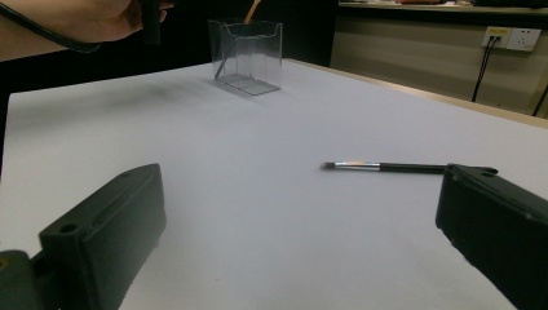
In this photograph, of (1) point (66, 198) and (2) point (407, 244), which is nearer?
(2) point (407, 244)

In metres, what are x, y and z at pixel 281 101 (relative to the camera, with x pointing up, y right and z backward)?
(0.079, 0.011, -0.416)

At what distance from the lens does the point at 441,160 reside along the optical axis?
10.60 inches

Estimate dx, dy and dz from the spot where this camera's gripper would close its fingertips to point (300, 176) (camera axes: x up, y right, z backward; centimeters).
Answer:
(-1.3, 1.6, -14.1)

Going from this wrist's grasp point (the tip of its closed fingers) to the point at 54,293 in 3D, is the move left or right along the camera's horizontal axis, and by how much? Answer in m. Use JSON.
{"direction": "left", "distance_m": 0.047}

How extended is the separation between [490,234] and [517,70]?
1.502 m

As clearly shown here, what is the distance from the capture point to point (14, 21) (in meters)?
0.267

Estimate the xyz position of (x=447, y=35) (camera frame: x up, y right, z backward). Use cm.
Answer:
(55.4, 81.1, -129.5)

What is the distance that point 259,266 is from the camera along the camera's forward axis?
0.567 ft

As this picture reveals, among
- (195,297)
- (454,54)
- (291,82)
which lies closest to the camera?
(195,297)

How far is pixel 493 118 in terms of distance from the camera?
0.355 m

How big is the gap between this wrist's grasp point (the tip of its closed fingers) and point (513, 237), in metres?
0.068

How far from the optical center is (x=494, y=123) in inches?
13.48

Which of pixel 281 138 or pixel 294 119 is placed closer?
pixel 281 138

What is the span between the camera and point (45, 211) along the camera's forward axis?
0.219 m

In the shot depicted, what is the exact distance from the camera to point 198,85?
488 mm

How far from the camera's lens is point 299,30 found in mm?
1182

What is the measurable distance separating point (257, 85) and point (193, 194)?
0.256m

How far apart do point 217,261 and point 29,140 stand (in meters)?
0.295

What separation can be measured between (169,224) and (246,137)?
0.462ft

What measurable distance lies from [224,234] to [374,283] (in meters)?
0.101

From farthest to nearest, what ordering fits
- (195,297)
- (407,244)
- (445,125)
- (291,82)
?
(291,82)
(445,125)
(407,244)
(195,297)

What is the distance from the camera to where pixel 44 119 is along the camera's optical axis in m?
0.370

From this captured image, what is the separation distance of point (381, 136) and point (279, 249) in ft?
0.640

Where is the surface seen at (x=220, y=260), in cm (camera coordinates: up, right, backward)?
(-6.7, -3.4, -17.8)

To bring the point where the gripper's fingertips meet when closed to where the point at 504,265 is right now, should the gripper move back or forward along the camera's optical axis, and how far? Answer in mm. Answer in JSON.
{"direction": "back", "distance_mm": 43}
